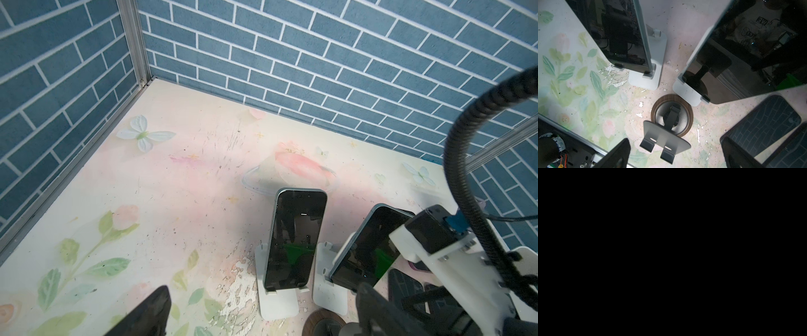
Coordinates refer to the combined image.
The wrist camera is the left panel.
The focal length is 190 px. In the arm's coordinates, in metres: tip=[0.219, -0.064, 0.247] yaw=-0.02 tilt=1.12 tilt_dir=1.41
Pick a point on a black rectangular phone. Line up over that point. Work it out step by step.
Black rectangular phone: at (297, 238)
Going straight down, the gripper lands at: (214, 320)
Error right in the image ≈ 0.088 m
Error up in the image ≈ 0.081 m
Image right, in the arm's axes = (cos(yaw), sin(yaw)) = (cos(-0.02), sin(-0.02)) = (1.000, -0.020)
Image up, in the arm's axes = (-sin(yaw), cos(yaw)) = (0.020, 1.000)
Move = error right × image right + error up × image up = 0.088 × (1.000, -0.020) + 0.081 × (0.020, 1.000) = (0.090, 0.079) m
Target = tip + move = (0.219, -0.064) + (0.090, 0.079) = (0.309, 0.015) m
Length of the move = √(0.090² + 0.079²) = 0.120 m
Already lined up (within 0.02 m)? 0.120 ≥ 0.02, so no
